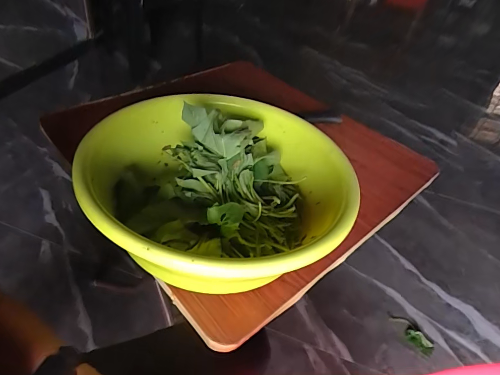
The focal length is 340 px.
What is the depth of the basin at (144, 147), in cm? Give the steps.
Endpoints: (73, 191), (360, 191)
Physical size ≈ 39.1 cm
Size in the image = 360 - 73 = 287 px
Distance from the camera = focal length * physical size / size in the image = 340 * 39.1 / 287 = 46.3 cm
